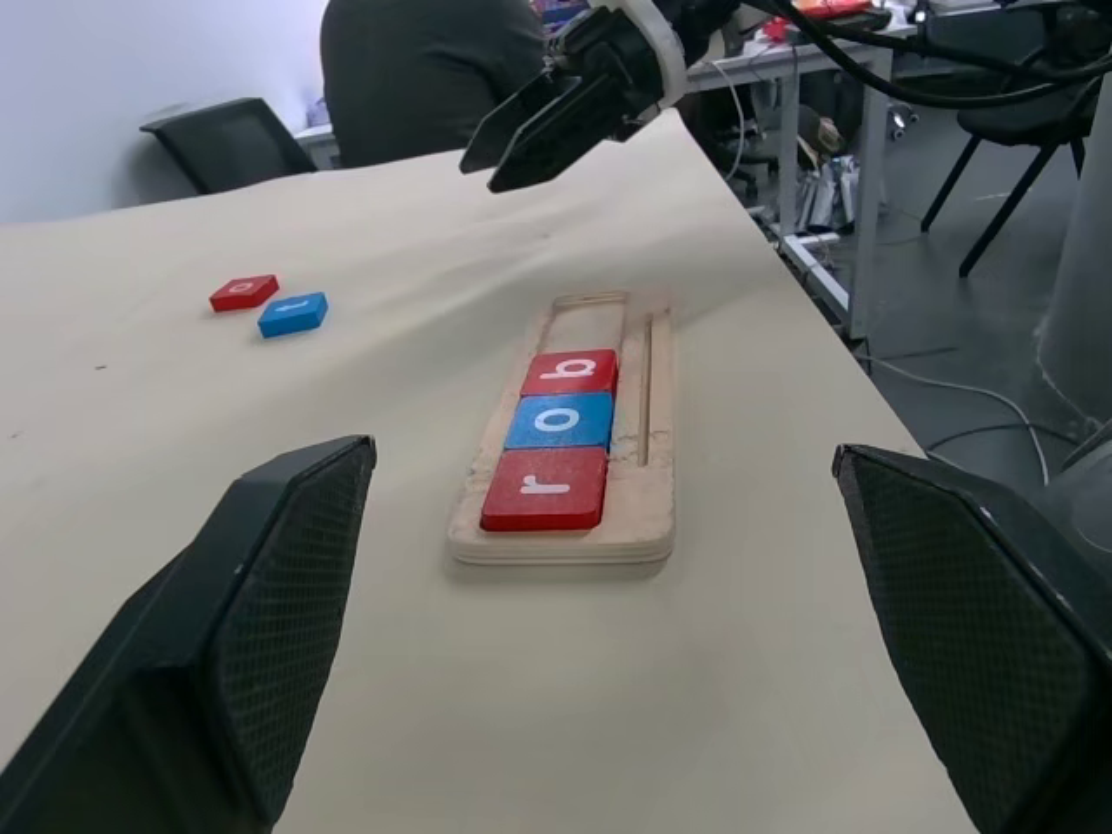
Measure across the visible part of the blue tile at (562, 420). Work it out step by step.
Actual span ≈ 3.1 cm
Edge pixels: (512, 422), (611, 420)
Span in the image = √((611 − 512)² + (422 − 420)²) = 99 px
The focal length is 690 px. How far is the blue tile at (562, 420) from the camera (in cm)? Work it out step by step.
Distance = focal length × actual span ÷ span in the image = 690 × 3.1 ÷ 99 = 21.6 cm
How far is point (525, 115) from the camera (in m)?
0.34
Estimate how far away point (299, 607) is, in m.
0.07
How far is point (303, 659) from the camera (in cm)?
7.3
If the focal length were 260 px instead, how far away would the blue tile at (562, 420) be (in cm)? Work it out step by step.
Distance = focal length × actual span ÷ span in the image = 260 × 3.1 ÷ 99 = 8.1 cm
